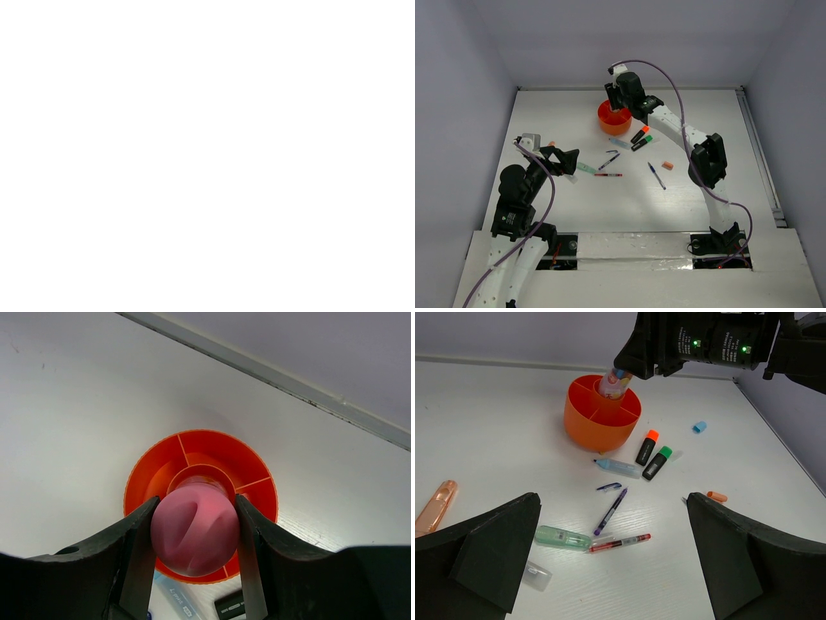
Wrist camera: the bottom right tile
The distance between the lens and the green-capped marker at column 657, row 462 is 54.7 centimetres.
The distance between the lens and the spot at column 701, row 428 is 67.3 centimetres.
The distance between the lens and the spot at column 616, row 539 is 43.4 centimetres.
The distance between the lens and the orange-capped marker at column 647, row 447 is 56.4 centimetres.
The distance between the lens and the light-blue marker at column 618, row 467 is 51.3 centimetres.
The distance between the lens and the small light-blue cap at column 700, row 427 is 67.2 centimetres.
